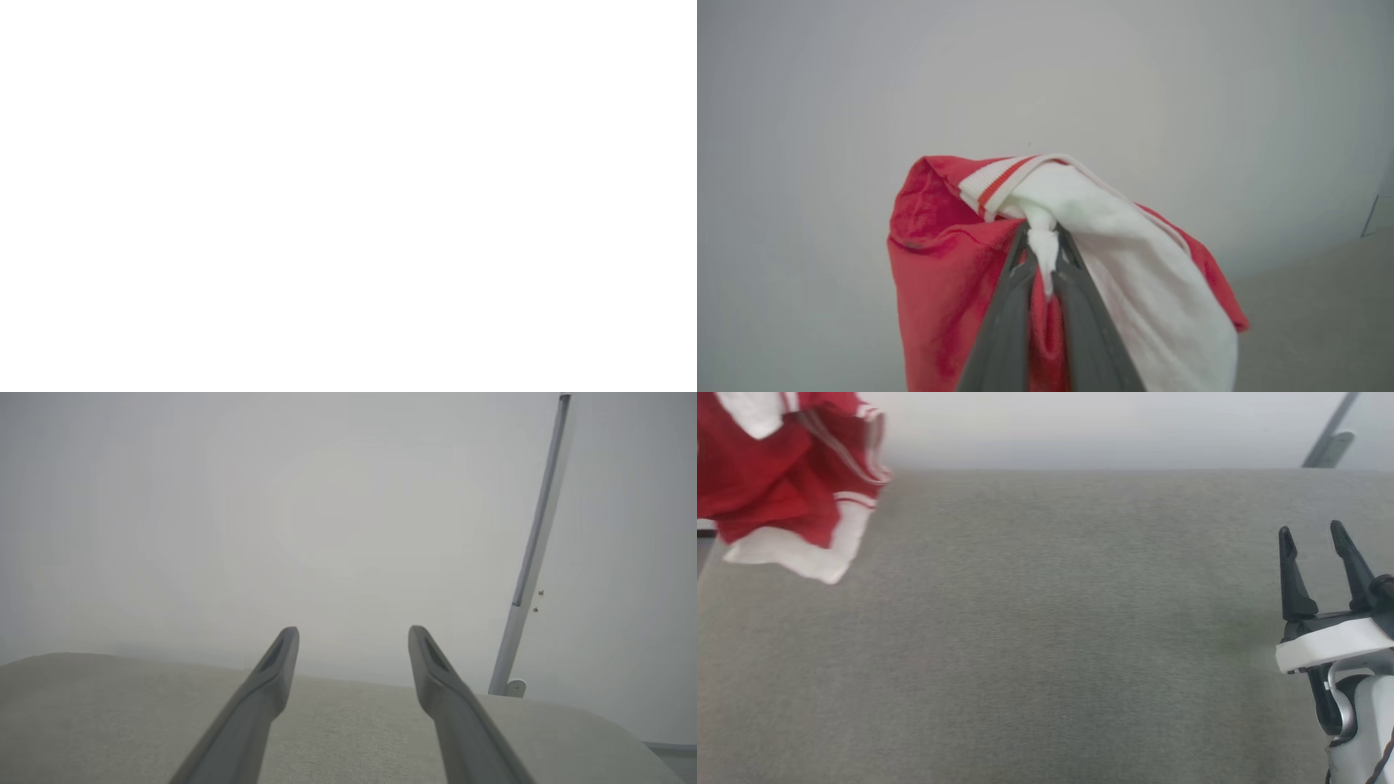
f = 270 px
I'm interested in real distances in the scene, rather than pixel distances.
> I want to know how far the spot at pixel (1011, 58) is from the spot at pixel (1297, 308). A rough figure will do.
0.62 m
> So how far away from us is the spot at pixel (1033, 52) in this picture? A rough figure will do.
0.39 m
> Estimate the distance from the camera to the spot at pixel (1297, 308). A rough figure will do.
0.42 m
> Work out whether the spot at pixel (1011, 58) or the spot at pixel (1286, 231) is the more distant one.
the spot at pixel (1286, 231)
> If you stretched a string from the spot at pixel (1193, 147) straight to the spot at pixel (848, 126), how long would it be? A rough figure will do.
0.56 m
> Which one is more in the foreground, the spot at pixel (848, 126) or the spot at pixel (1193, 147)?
the spot at pixel (848, 126)
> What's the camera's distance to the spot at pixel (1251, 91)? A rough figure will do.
0.45 m
